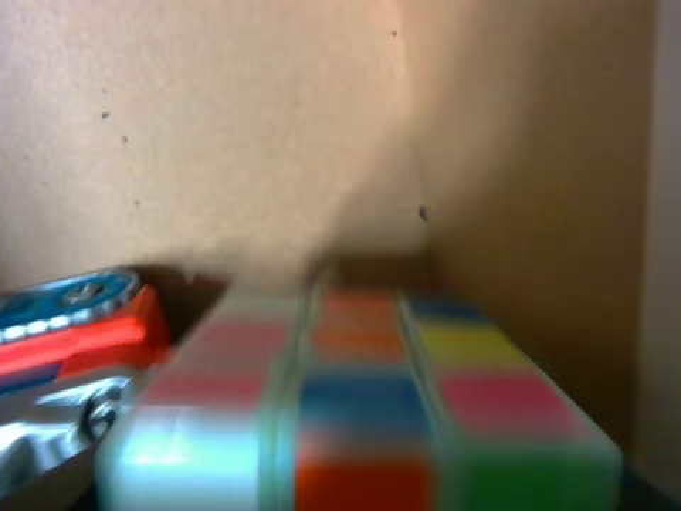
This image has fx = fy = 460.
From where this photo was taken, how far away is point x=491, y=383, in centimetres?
Roughly 6.8 cm
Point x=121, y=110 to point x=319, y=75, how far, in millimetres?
Roughly 57 mm
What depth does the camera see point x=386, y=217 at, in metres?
Roughly 0.158 m
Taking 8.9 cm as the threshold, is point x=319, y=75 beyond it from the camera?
Yes
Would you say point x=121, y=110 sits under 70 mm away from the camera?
No
